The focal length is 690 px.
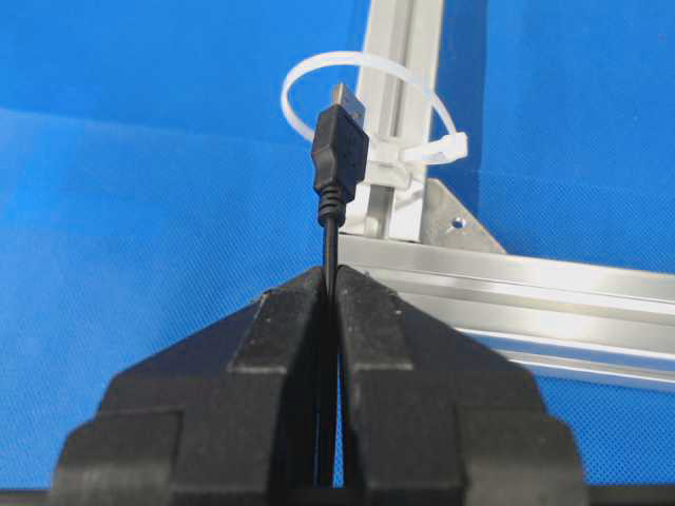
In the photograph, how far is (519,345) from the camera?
0.702ft

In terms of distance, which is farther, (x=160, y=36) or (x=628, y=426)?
(x=160, y=36)

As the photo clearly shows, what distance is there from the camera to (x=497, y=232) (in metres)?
0.259

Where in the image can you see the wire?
(330, 236)

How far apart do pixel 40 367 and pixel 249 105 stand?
134mm

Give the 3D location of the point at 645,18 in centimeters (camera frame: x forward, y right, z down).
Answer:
(31.5, 14.4, -11.3)

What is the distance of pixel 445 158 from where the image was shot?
230 millimetres

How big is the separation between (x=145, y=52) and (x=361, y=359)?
26.0 cm

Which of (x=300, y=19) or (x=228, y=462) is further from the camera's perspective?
(x=300, y=19)

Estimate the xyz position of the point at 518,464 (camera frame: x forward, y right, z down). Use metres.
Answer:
(0.066, 0.018, 0.019)

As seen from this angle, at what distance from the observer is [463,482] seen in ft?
0.210

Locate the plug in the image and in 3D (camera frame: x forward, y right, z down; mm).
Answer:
(340, 149), at (167, 2, -28)

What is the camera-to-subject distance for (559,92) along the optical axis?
0.964 ft

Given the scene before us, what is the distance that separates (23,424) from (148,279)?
63 mm

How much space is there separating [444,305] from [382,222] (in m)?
0.037

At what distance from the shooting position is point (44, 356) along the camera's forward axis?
9.26 inches

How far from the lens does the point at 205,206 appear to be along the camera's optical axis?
26.6 cm

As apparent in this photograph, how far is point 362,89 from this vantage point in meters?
0.256

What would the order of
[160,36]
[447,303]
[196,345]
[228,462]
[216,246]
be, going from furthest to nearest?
[160,36] > [216,246] > [447,303] > [196,345] > [228,462]
